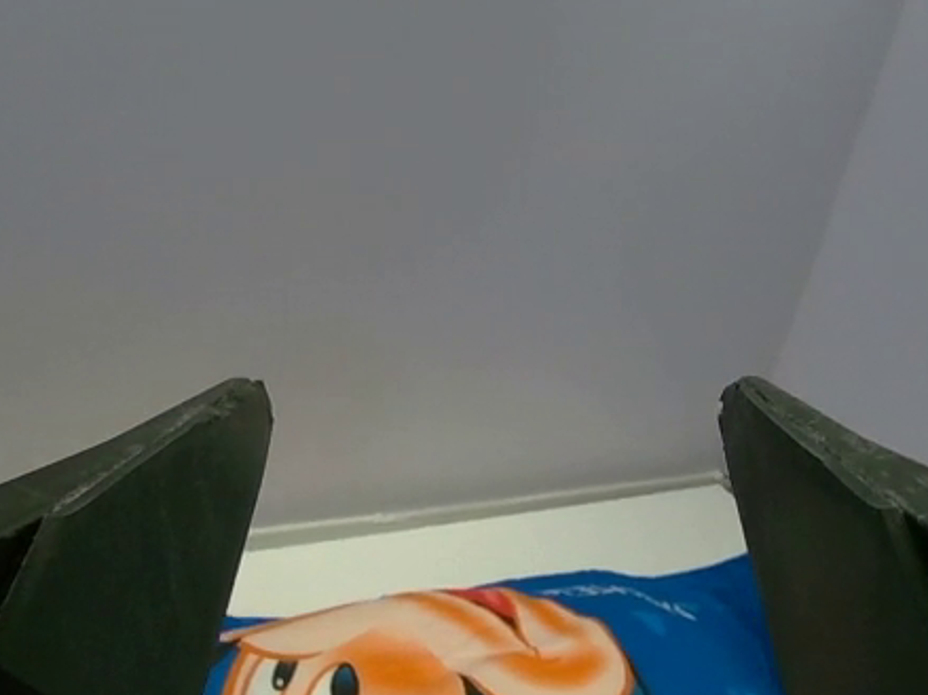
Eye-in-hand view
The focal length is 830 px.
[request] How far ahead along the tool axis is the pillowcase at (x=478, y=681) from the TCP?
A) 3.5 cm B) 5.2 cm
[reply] B
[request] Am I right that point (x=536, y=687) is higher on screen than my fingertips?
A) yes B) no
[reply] B
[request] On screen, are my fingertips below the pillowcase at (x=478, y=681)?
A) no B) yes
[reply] A
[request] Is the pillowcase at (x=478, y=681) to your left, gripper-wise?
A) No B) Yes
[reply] B
